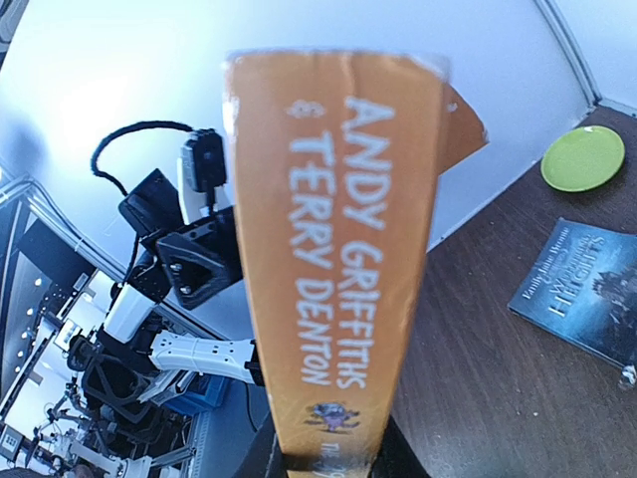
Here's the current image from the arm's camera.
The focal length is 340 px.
how far away is point x=200, y=77 from the camera in this shot
Give it in m. -> 0.483
Hey, which is nearer the camera, point x=166, y=423 or point x=295, y=68? -> point x=295, y=68
Need depth of point x=572, y=455 from the camera. Give it in m. -> 0.222
Under 0.9 m from the camera, point x=362, y=17? Reply YES or NO. -> YES.
What's the camera depth reading for point x=602, y=127 in m? -> 0.401
How far does the camera sit from point x=468, y=78 in m? -> 0.499
What's the 3D distance point x=572, y=455 to point x=295, y=68 in m? -> 0.393
